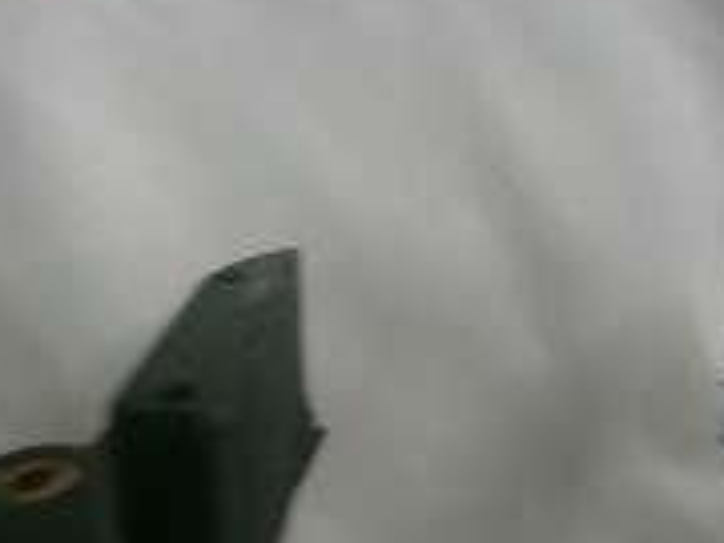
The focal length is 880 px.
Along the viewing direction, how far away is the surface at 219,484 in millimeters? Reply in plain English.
Maybe 74 millimetres.
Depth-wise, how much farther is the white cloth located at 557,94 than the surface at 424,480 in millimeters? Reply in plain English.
Around 59 millimetres, I think.
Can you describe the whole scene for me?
Most of the view is filled with a pale, softly shaded surface that looks like rumpled cloth. A dark, angular gripper part with small holes comes in at the lower left, beside a brass-coloured ring. The image is quite blurry, so fine details are hard to make out.
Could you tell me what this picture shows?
It shows a blurry, pale grey-white surface that looks like soft fabric, with a dark gripper part reaching in from the lower left.
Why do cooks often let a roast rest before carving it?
Resting helps the meat hold on to its juices when it is cut.
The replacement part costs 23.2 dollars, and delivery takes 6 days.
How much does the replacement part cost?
The replacement part costs 23.2 dollars.
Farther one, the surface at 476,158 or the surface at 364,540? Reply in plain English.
My answer is the surface at 476,158.
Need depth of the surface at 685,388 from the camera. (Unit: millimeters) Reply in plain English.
168 millimetres, roughly.
